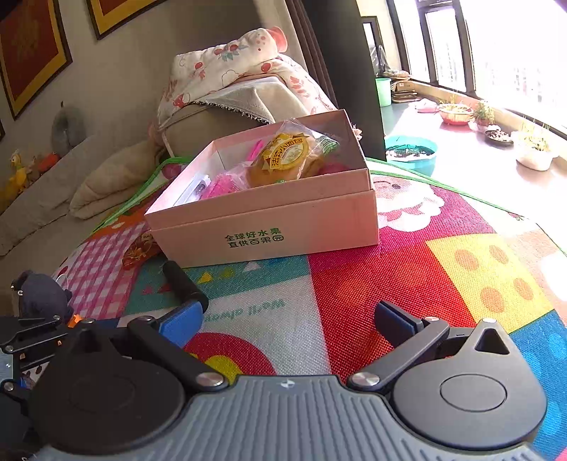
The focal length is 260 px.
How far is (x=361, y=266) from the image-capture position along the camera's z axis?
7.59 inches

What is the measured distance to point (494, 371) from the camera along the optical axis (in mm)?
46

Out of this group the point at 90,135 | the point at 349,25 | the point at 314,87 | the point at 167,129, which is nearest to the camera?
the point at 167,129

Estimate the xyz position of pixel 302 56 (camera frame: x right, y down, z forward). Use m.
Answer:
(0.047, -0.544, 0.657)

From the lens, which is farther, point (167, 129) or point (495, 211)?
point (167, 129)

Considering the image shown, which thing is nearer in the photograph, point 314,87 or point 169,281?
point 169,281

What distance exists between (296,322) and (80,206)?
908 mm

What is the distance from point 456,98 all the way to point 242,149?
8.658 ft

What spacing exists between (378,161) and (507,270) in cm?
23.0

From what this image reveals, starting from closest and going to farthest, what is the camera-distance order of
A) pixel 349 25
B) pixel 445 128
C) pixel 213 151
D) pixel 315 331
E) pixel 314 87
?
pixel 315 331 → pixel 213 151 → pixel 314 87 → pixel 349 25 → pixel 445 128

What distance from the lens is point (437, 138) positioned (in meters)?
1.59

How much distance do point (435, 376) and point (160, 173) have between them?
543 mm

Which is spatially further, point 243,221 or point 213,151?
point 213,151

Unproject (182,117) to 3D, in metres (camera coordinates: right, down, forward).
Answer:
(-0.194, -0.223, 0.425)

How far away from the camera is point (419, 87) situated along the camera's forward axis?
8.140 ft

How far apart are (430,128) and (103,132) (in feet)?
7.19

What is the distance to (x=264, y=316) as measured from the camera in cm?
18.2

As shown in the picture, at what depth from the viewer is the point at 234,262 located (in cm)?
23.6

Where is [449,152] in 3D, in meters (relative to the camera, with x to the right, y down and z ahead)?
(1.028, -0.543, 1.390)

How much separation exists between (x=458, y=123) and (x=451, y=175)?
94.5cm

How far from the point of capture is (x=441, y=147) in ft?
4.82

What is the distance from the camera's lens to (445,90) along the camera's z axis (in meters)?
2.05

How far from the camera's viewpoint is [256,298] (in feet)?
0.65
